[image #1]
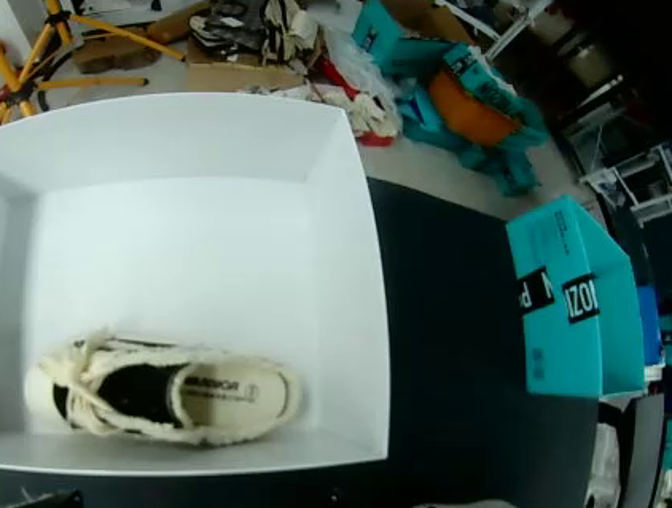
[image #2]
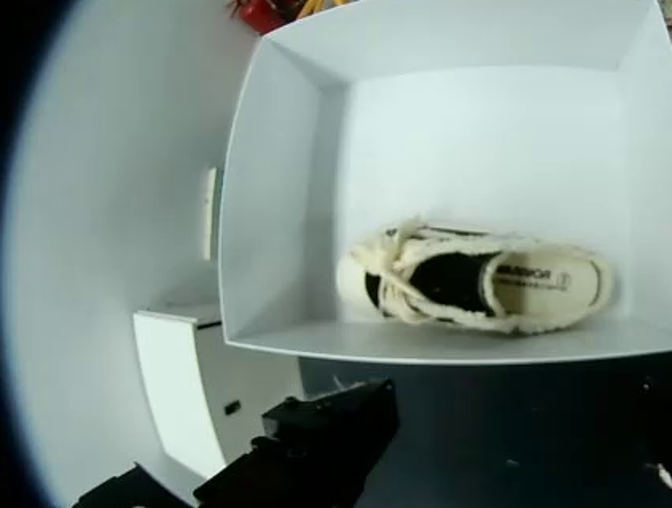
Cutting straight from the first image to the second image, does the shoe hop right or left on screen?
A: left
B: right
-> B
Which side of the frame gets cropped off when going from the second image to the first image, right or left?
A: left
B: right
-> A
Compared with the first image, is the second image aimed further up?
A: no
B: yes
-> A
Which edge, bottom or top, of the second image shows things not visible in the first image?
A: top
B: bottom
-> B
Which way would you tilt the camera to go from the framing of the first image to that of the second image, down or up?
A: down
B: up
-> A
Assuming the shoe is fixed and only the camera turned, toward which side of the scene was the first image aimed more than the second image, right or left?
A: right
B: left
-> A
